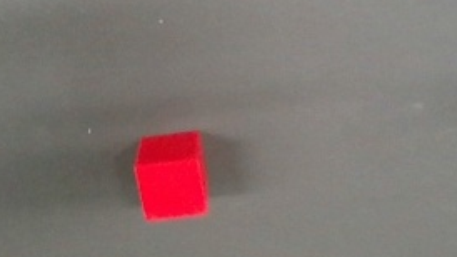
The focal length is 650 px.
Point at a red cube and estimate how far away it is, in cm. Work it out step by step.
Location: (170, 167)
Opposite edges: (166, 136), (176, 217)
Size in pixels = √((176 − 166)² + (217 − 136)²) = 82 px
Physical size ≈ 4.6 cm
Distance from the camera = focal length × physical size / size in pixels = 650 × 4.6 / 82 = 36.5 cm
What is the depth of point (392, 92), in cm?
36.8
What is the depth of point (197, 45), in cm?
35.8
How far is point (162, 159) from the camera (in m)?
0.35
